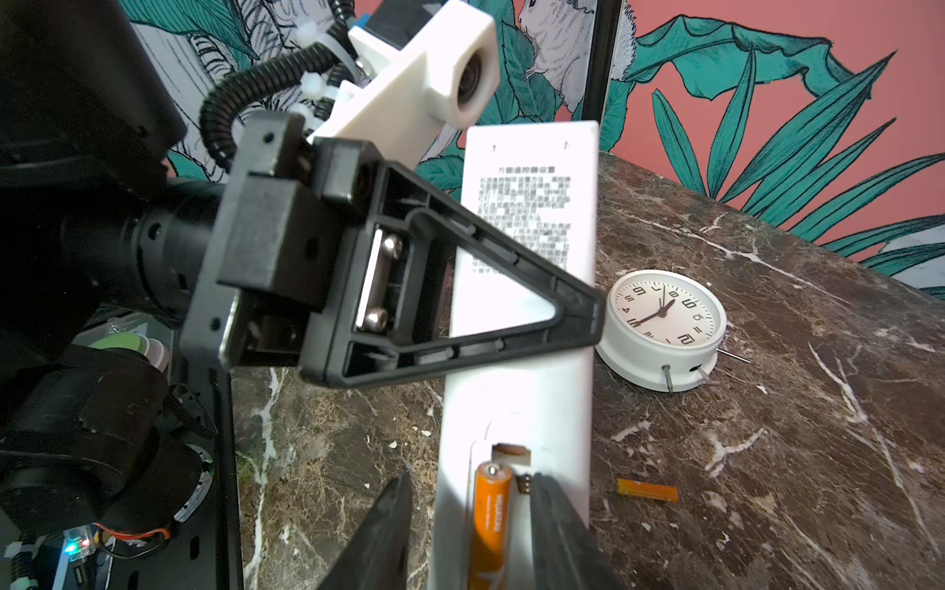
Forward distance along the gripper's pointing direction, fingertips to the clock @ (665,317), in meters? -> 0.217
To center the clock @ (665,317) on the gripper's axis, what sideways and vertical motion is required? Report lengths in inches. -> 7.6 right; 2.6 down
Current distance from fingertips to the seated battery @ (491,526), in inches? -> 0.4
